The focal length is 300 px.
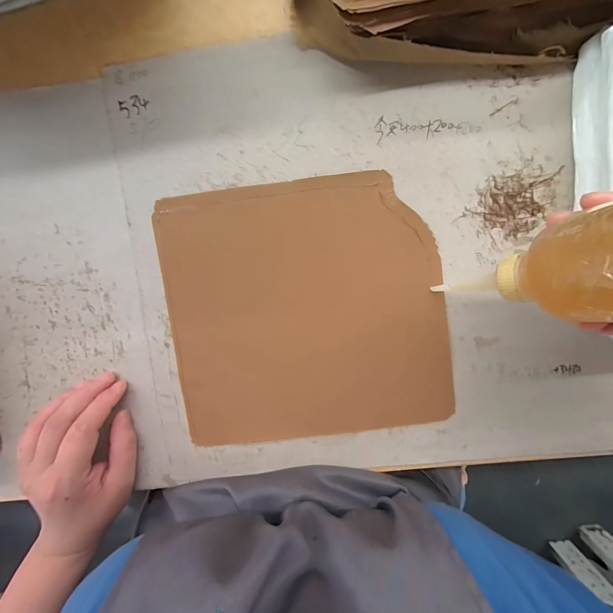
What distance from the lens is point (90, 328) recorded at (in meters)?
0.271

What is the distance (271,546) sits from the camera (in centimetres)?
17.4

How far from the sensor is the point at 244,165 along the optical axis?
248 millimetres

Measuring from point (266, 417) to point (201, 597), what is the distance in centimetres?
12.4

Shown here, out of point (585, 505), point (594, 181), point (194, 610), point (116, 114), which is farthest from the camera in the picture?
point (585, 505)

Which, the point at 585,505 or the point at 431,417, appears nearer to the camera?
the point at 431,417

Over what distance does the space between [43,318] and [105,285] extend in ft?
0.231

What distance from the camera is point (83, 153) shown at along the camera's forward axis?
0.253 metres

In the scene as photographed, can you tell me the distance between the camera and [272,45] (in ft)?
0.775

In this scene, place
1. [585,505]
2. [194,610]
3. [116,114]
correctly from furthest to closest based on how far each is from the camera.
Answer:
[585,505] → [116,114] → [194,610]

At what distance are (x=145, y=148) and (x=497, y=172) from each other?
293 mm

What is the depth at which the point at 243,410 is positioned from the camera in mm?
264

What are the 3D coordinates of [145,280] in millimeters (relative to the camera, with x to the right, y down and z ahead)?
(-143, -23, 263)

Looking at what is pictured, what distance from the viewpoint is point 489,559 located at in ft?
0.628

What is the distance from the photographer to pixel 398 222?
0.245 metres

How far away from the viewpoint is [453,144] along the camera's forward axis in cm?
23.8

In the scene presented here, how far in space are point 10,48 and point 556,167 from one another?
18.40 inches

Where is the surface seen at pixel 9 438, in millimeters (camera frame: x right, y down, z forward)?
(-286, 128, 285)

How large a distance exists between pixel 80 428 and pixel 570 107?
1.506ft

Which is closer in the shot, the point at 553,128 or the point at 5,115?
the point at 553,128

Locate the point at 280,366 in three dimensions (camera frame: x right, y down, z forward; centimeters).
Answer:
(-2.3, 5.3, 26.1)

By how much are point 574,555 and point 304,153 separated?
62.01 inches
